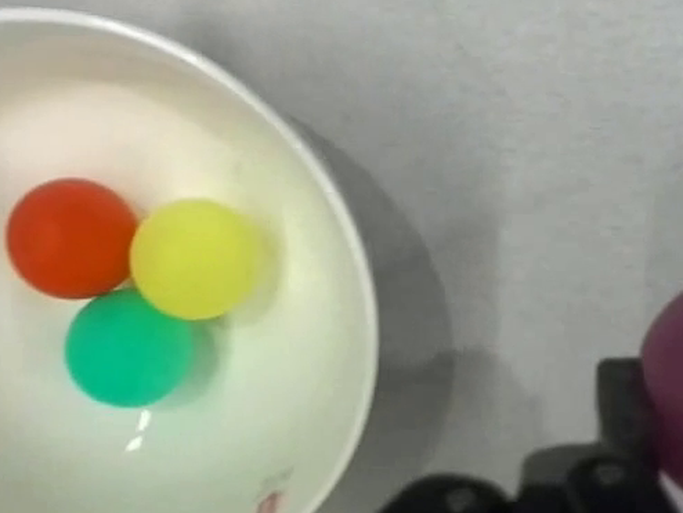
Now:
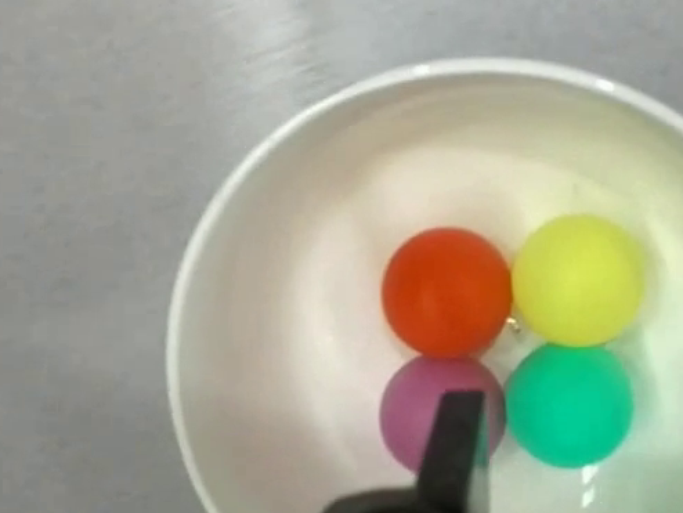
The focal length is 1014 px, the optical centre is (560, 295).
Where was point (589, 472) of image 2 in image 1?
[144, 421]
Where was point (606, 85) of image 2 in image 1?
[242, 107]
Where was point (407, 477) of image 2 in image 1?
out of view
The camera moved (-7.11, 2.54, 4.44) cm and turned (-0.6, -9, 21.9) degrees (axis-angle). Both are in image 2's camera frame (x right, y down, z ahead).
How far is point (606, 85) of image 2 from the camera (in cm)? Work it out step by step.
In image 1: (242, 107)
Lens distortion: small
With the camera's turn undone = (242, 107) rotated by (0.6, 9, -21.9) degrees = (360, 202)
Parallax in x = 360 - 606 = -246 px
Pixels from centre = 360 - 560 = -200 px
Depth = (focal length * move right - pixels from centre * move ahead) / parallax = (1014 * (-7.11) - (-200) * 4.44) / (-246) = (-7209.54 - (-888)) / (-246) = -6321.54 / (-246) = 25.7 cm
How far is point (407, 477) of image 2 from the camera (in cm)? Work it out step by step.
In image 1: out of view, so can't triangulate
Estimated depth ~ 33.1 cm
